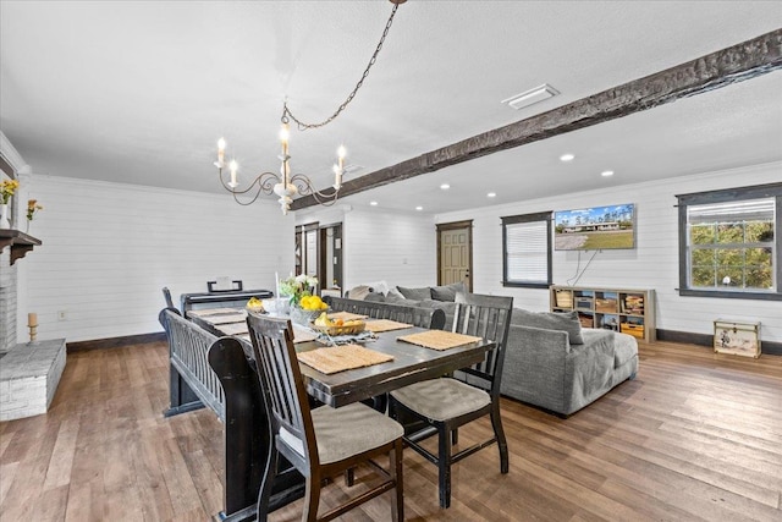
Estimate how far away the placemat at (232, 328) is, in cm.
242.8
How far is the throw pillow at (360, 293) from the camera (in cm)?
505.5
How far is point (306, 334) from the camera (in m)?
2.24
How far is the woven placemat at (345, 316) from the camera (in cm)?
290.0
